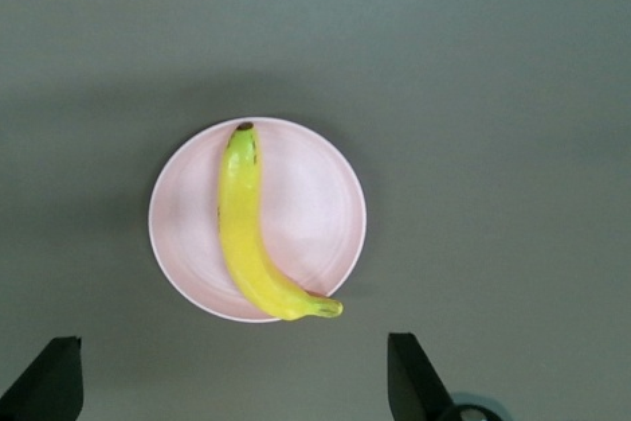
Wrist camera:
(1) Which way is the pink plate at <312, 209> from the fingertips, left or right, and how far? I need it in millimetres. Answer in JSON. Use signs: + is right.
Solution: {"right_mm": 54}
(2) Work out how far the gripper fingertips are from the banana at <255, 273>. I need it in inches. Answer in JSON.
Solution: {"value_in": 12.1}
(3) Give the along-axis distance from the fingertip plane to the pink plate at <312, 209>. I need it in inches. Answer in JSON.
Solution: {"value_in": 12.8}
